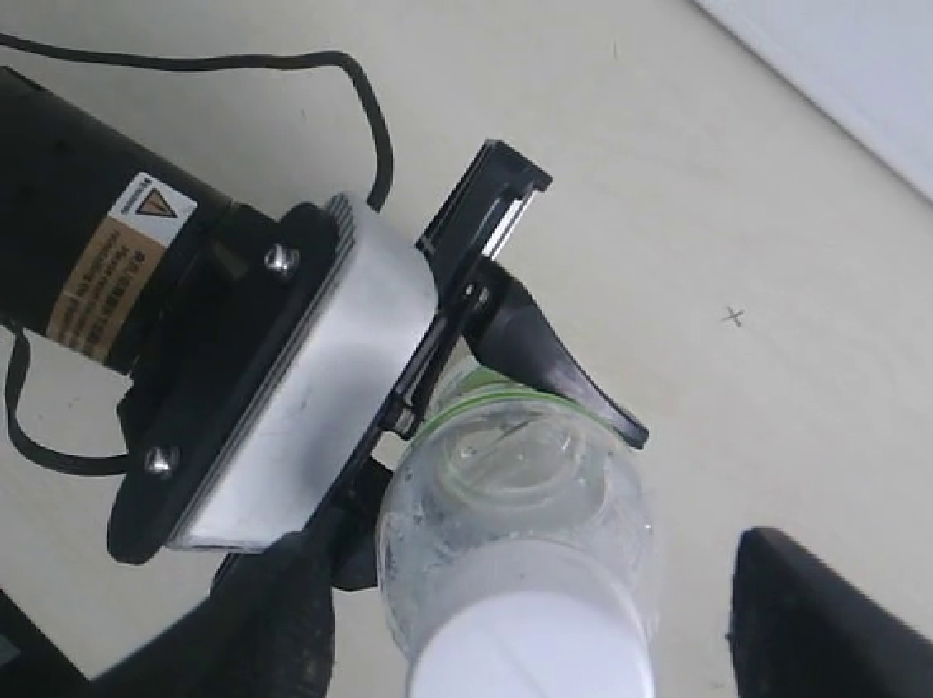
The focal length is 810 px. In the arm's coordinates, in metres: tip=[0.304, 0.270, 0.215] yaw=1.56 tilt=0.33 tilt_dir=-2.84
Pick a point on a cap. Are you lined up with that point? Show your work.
Cap: at (529, 683)
Where the gripper would land: (542, 563)
Error right in the image: about -0.001 m
Error up in the image: about -0.017 m
Image right, in the arm's axes = (cos(yaw), sin(yaw)) = (cos(1.56), sin(1.56)) = (0.011, 1.000)
Image up, in the arm's axes = (-sin(yaw), cos(yaw)) = (-1.000, 0.011)
Move = error right * image right + error up * image up = -0.001 * (0.011, 1.000) + (-0.017) * (-1.000, 0.011) = (0.017, -0.001) m
Target = tip + move = (0.304, 0.270) + (0.017, -0.001) = (0.321, 0.269) m
Length of the move = sqrt(0.017^2 + (-0.001)^2) = 0.017 m
Lined up (within 0.02 m)? 0.017 < 0.02, so yes
